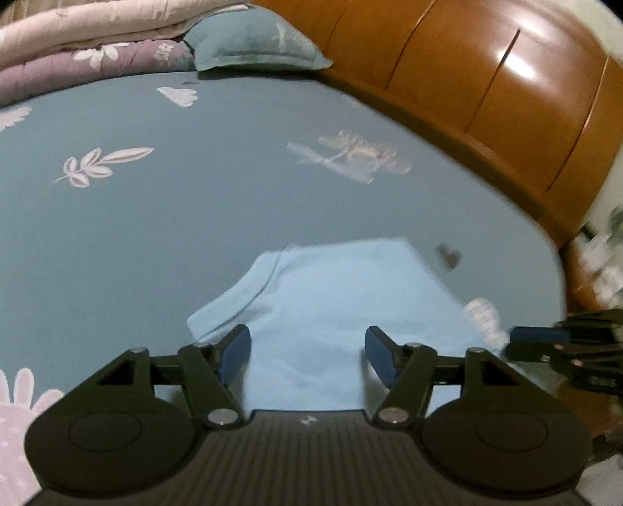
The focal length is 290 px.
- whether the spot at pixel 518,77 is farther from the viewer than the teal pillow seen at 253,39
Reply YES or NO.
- NO
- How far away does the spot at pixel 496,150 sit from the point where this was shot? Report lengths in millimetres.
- About 565mm
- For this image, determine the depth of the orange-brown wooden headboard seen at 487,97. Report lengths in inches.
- About 20.8in
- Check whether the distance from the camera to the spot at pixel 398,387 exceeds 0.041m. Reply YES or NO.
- YES
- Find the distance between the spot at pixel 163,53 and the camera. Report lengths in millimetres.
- About 525mm
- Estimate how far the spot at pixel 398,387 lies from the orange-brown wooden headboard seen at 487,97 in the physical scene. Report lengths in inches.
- About 29.8in
